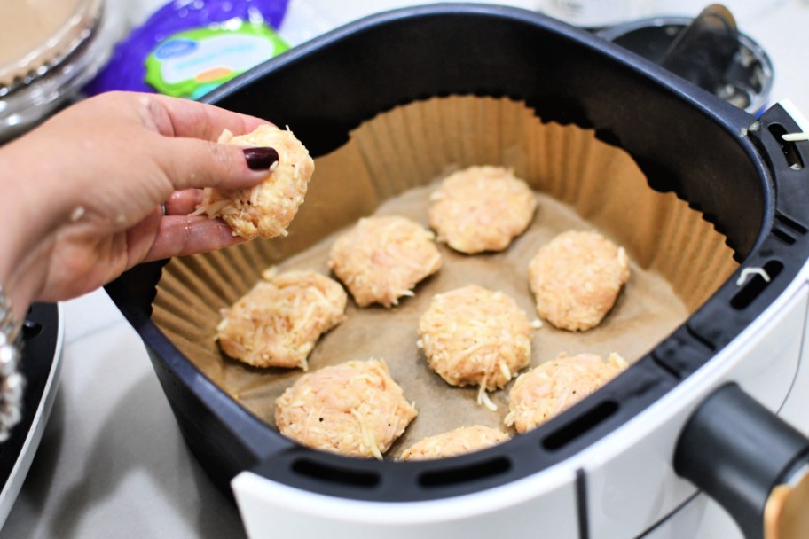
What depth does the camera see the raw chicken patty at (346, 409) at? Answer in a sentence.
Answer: From the viewpoint of this photo, the raw chicken patty at (346, 409) is 16.5 inches away.
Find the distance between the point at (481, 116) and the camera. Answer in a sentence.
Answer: The distance from the camera to the point at (481, 116) is 19.5 inches.
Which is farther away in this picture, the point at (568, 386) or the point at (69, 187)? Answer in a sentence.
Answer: Depth comparison of the point at (568, 386) and the point at (69, 187): the farther is the point at (568, 386).
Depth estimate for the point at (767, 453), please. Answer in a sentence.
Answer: Measured from the camera, the point at (767, 453) is 12.1 inches away.
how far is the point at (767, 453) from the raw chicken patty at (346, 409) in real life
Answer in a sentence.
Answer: A straight line from the raw chicken patty at (346, 409) to the point at (767, 453) would be 6.4 inches long.
